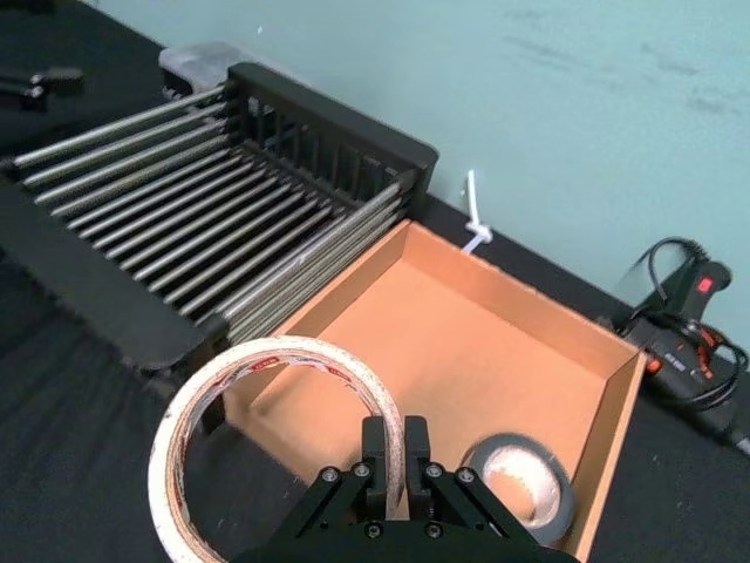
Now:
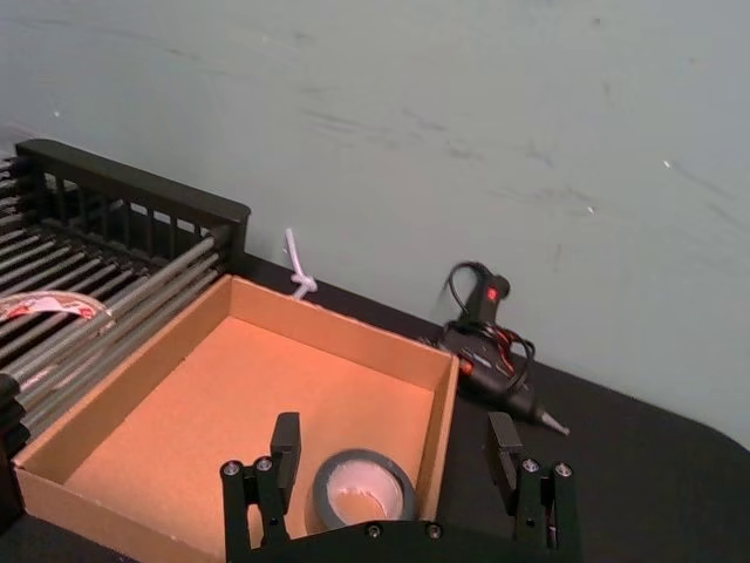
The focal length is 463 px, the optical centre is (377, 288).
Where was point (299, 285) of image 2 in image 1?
[473, 235]
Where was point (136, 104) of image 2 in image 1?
[334, 24]
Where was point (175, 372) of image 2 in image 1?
[347, 311]
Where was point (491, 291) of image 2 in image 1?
[705, 281]
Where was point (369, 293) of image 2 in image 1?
[547, 253]
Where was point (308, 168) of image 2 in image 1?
[506, 107]
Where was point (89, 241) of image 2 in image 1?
[281, 165]
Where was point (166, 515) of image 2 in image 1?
[333, 452]
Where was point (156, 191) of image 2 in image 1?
[351, 128]
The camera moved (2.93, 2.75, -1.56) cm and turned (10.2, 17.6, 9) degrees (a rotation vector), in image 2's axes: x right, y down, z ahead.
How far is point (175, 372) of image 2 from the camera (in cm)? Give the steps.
Match in image 1: (347, 311)
Lens distortion: small
Corrected for the turn = (347, 311) rotated by (-10.2, -17.6, -9) degrees = (205, 417)
Shift in y = 417 - 372 = 45 px
Pixels from centre = 417 - 288 = 129 px
Depth = (focal length · move down - pixels from centre · move ahead) / shift = (463 · 2.75 - 129 · (-1.56)) / 45 = (1273.25 - (-201.24)) / 45 = 1474.49 / 45 = 32.8 cm
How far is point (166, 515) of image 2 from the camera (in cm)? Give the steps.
Match in image 1: (333, 452)
Lens distortion: small
Corrected for the turn = (333, 452) rotated by (-10.2, -17.6, -9) degrees = (208, 588)
Shift in y = 588 - 515 = 73 px
Pixels from centre = 588 - 288 = 300 px
Depth = (focal length · move down - pixels from centre · move ahead) / shift = (463 · 2.75 - 300 · (-1.56)) / 73 = (1273.25 - (-468)) / 73 = 1741.25 / 73 = 23.9 cm
